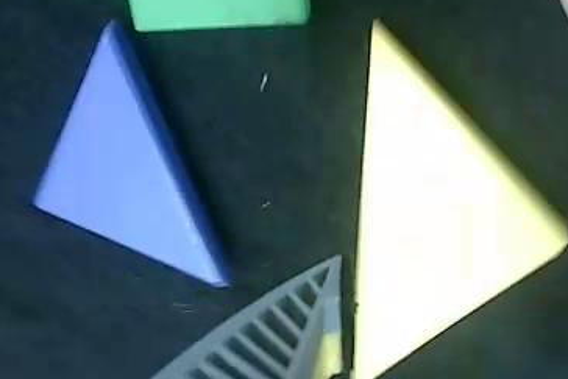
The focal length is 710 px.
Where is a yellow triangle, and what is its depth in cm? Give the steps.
Position in the image: (454, 226)
Opposite edges: (361, 204), (559, 217)
Size in the image = √((559 - 361)² + (217 - 204)²) = 198 px
Actual size ≈ 4.8 cm
Distance from the camera = focal length × actual size / size in the image = 710 × 4.8 / 198 = 17.2 cm
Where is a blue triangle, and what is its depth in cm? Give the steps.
Position in the image: (114, 180)
Opposite edges: (44, 210), (175, 151)
Size in the image = √((175 - 44)² + (210 - 151)²) = 144 px
Actual size ≈ 3.3 cm
Distance from the camera = focal length × actual size / size in the image = 710 × 3.3 / 144 = 16.3 cm
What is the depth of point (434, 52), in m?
0.154
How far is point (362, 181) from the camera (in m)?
0.166
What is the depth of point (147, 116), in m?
0.151
